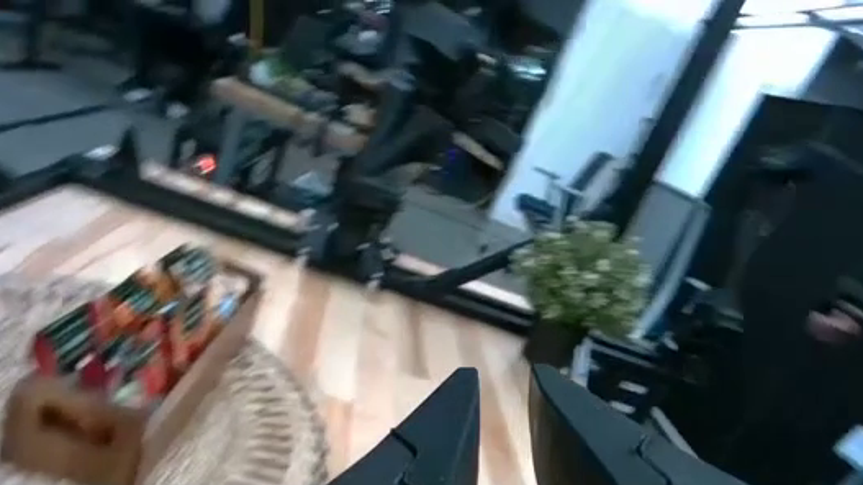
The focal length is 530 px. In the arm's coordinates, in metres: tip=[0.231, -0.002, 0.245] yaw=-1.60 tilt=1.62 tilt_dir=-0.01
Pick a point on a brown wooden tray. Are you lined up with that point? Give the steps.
Brown wooden tray: pixel (82, 439)
Going straight down, the gripper lands: below the image
Offset right in the image: about -0.168 m
Offset up in the image: about 0.173 m
Image right, in the arm's axes = (cos(yaw), sin(yaw)) = (cos(-1.60), sin(-1.60)) = (-0.029, -1.000)
Image up, in the arm's axes = (-sin(yaw), cos(yaw)) = (1.000, -0.029)
Move = offset right * image right + offset up * image up = -0.168 * (-0.029, -1.000) + 0.173 * (1.000, -0.029) = (0.178, 0.163) m
Target = tip + move = (0.231, -0.002) + (0.178, 0.163) = (0.409, 0.161) m
Distance to move = sqrt(0.178^2 + 0.163^2) = 0.241 m
Lined up (within 0.02 m)? 0.241 >= 0.02, so no
